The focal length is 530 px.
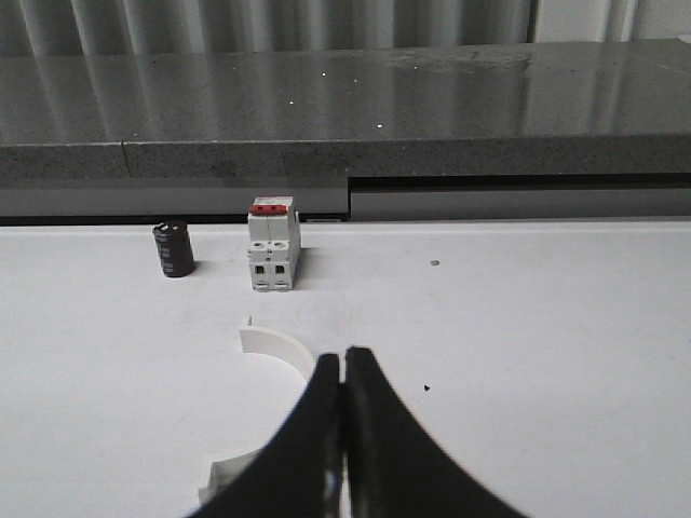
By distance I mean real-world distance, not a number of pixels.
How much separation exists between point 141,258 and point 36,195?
166mm

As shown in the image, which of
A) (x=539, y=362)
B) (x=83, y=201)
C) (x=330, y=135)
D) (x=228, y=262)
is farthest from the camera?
(x=83, y=201)

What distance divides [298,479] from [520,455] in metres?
0.28

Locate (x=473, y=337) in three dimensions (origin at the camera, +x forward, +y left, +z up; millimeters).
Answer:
(405, -100, -69)

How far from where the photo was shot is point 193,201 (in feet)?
1.91

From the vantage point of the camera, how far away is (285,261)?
0.46 metres

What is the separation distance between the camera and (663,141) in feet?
1.70

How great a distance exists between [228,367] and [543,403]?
216 millimetres

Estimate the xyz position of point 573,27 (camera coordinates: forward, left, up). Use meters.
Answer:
(0.964, -0.417, 0.394)

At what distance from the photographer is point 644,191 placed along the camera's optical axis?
1.831 ft

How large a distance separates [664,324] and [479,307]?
0.14m

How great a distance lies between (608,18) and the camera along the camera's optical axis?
3.128 ft

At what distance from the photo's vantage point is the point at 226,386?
1.209 feet

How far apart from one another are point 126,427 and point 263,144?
0.30m

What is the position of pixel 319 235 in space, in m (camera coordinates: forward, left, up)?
(0.561, 0.024, 0.011)

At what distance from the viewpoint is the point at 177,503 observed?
0.29 meters

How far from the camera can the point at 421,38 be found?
98.7 cm

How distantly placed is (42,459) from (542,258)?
427 mm

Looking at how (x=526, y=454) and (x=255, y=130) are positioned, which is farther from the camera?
(x=255, y=130)

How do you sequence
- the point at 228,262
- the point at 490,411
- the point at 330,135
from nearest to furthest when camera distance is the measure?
1. the point at 490,411
2. the point at 228,262
3. the point at 330,135

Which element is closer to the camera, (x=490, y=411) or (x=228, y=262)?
(x=490, y=411)

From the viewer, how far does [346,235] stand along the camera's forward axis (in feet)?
1.83
